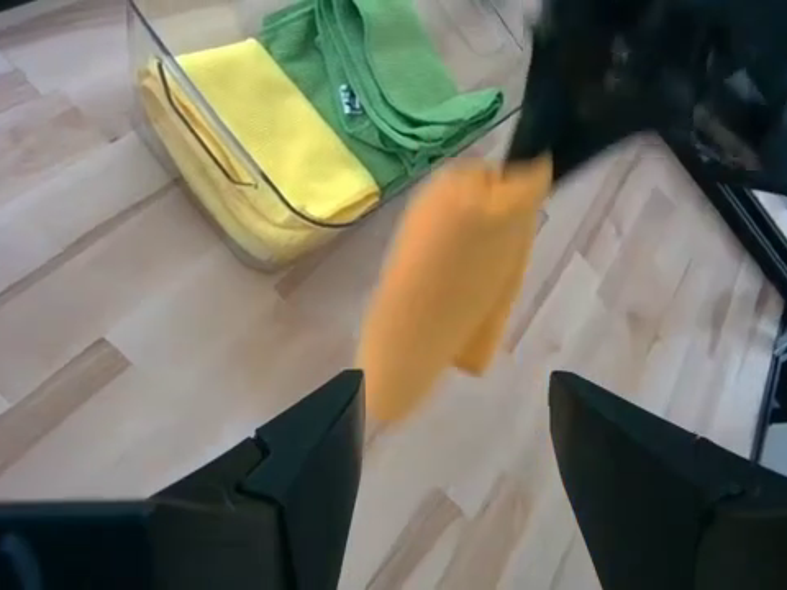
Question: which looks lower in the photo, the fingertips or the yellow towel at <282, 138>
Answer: the fingertips

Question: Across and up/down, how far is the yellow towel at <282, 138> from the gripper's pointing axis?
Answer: left: 9 centimetres, then up: 4 centimetres

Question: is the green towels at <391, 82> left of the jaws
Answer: yes

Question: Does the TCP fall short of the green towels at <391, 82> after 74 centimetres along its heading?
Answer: no

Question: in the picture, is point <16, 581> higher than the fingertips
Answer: no

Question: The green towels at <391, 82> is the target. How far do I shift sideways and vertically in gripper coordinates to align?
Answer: left: 3 centimetres, then up: 7 centimetres

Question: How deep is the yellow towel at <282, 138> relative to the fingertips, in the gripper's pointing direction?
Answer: 27 centimetres

